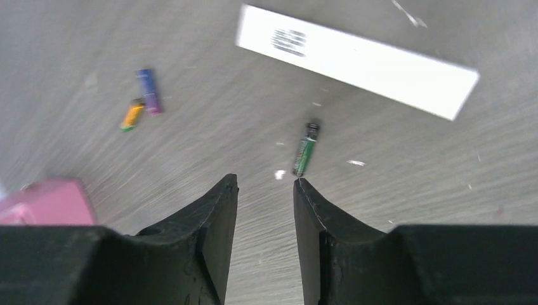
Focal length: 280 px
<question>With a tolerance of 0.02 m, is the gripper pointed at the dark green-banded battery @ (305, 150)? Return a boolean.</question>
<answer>False</answer>
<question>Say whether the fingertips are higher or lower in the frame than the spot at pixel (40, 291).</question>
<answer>Higher</answer>
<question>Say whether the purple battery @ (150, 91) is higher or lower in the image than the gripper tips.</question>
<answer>Higher</answer>
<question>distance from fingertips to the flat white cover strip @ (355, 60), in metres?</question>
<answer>0.100 m</answer>
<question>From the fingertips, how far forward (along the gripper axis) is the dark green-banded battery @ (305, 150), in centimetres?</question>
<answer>5.5 cm</answer>
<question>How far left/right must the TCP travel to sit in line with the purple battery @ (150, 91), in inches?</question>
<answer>4.4 in left</answer>
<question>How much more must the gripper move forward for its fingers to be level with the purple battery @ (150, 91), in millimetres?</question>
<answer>128 mm</answer>
